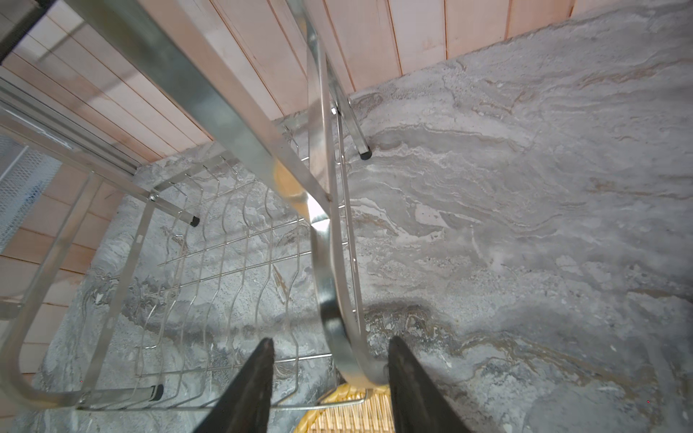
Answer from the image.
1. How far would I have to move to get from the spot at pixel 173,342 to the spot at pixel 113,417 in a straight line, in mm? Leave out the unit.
116
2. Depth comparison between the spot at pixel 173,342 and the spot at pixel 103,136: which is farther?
spot at pixel 103,136
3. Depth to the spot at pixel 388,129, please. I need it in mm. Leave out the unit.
324
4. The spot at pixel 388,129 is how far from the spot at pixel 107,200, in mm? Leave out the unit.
693
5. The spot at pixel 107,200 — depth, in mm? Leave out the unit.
602
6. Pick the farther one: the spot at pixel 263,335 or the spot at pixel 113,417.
spot at pixel 113,417
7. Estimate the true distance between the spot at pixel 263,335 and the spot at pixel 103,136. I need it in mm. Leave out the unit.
640
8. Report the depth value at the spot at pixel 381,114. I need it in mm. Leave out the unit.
341
